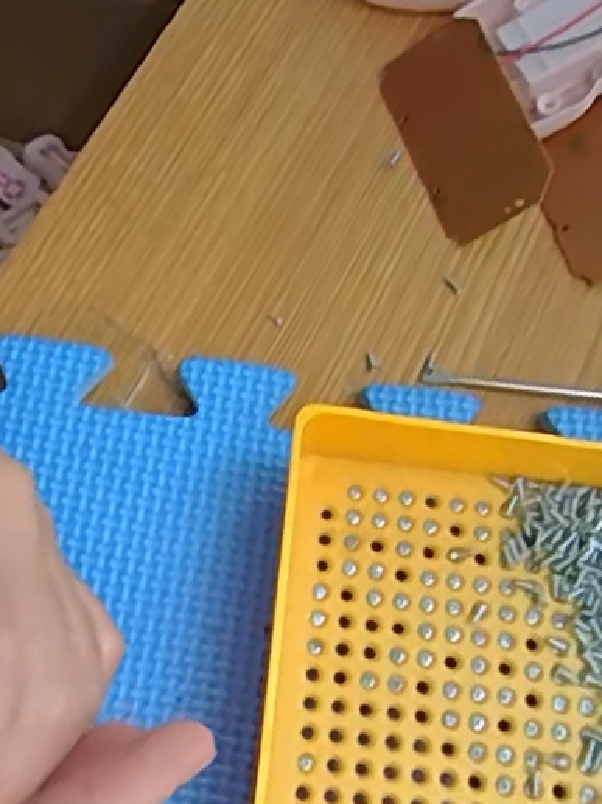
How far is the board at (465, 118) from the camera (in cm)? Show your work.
Endpoints: (415, 43), (510, 220)
True size ≈ 6.7 cm
Size in the image = √((510 - 415)² + (220 - 43)²) = 201 px
Focal length ≈ 890 px
Depth = focal length · true size / size in the image = 890 · 6.7 / 201 = 29.7 cm
